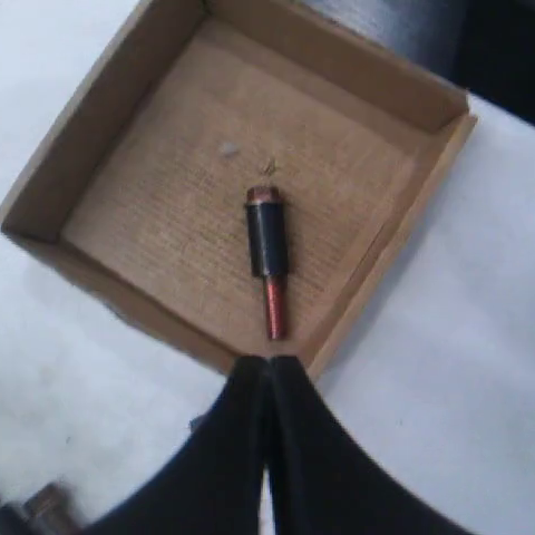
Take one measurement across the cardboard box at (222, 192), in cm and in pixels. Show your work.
True span: about 15.8 cm
Edges: (138, 326), (330, 21)
Apparent span = sqrt((330 - 138)^2 + (326 - 21)^2) = 360 px
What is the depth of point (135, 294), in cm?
27.1
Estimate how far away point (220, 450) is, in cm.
7.9
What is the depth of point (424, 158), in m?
0.27
